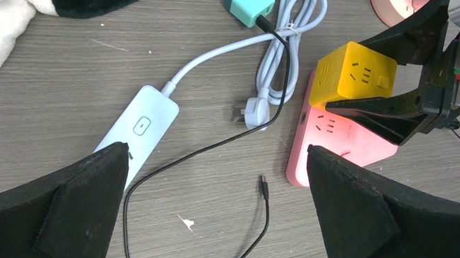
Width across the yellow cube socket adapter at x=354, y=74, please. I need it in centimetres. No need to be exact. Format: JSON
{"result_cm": 5}
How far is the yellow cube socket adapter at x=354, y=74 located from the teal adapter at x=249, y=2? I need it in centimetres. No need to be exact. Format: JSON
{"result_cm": 14}
